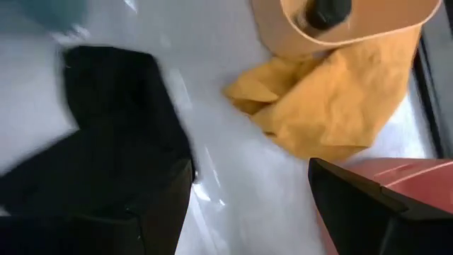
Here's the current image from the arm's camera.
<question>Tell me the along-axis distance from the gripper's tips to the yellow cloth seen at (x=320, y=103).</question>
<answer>Still 8.3 in.</answer>
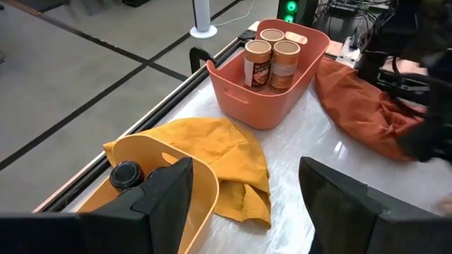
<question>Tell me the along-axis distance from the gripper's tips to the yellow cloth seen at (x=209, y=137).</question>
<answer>Still 12.6 in.</answer>
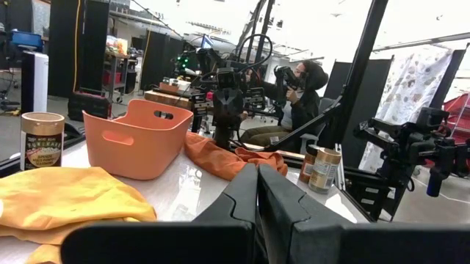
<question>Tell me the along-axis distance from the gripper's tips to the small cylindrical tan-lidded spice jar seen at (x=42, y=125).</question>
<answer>Still 10.9 in.</answer>
